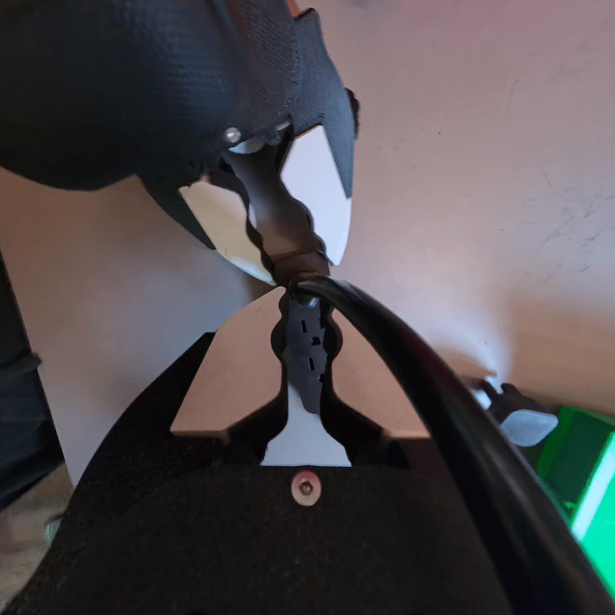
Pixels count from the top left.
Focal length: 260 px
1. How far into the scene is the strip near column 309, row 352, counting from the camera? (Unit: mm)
186 mm
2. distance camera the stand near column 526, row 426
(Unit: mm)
175 mm
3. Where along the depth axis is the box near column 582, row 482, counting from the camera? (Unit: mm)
177 mm
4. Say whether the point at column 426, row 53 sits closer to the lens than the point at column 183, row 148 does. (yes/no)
no
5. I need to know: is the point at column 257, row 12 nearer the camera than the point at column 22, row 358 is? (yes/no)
yes
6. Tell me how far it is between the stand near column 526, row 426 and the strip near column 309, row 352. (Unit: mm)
154 mm
